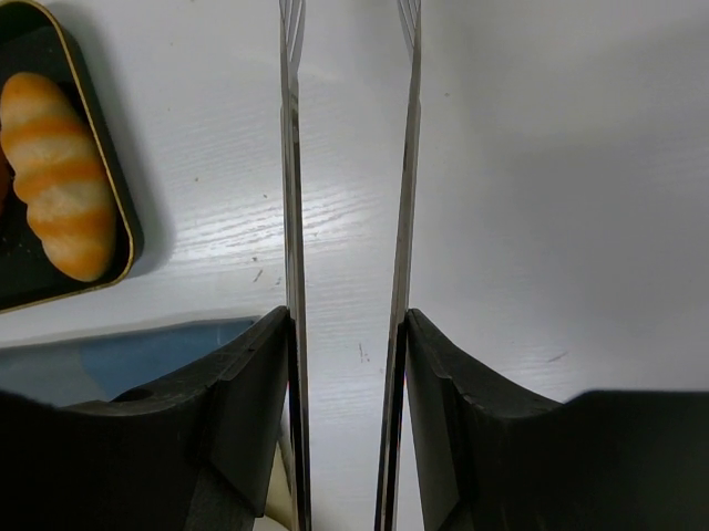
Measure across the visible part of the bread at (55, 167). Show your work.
True span ~ 13.1 cm
Endpoints: (25, 73), (92, 280)
Span in pixels = sqrt((92 - 25)**2 + (280 - 73)**2) = 218 px
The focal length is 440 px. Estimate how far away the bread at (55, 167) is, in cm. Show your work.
Distance = focal length * true span / span in pixels = 440 * 13.1 / 218 = 26.4 cm
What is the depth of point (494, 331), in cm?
27.1
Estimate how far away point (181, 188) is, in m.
0.286
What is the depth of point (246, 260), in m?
0.289
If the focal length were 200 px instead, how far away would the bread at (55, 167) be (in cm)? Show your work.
Distance = focal length * true span / span in pixels = 200 * 13.1 / 218 = 12.0 cm
